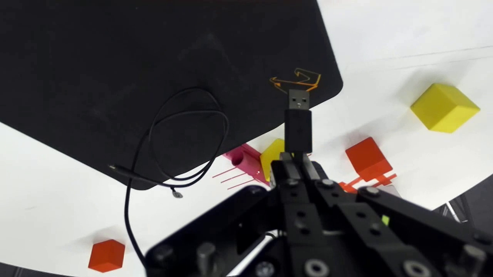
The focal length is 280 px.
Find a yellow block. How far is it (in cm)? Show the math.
Location: (444, 108)
Edge pixels: (425, 90), (460, 125)
Size in pixels = √((460 - 425)² + (125 - 90)²) = 49 px
Physical size ≈ 6.8 cm
Distance = focal length × physical size / size in pixels = 280 × 6.8 / 49 = 38.9 cm
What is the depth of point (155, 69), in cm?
30.8
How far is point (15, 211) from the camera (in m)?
0.482
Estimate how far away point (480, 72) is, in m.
0.406
